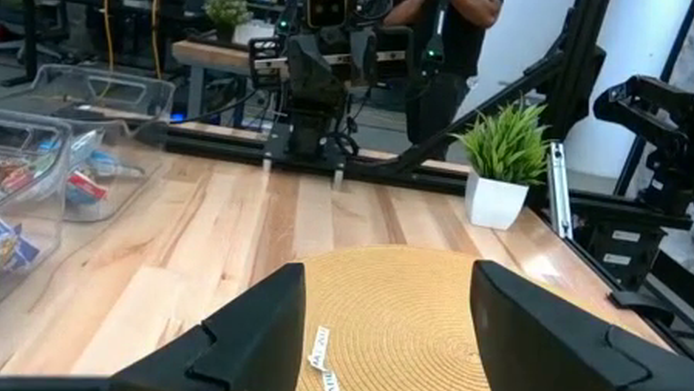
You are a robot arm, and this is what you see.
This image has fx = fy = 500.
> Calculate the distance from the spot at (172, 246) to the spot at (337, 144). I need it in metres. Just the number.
0.35
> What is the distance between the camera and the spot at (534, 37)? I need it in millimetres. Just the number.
3449
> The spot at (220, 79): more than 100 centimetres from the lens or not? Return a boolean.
True
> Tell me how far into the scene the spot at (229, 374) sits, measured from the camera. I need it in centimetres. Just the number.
6
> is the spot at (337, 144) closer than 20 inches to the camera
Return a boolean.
False
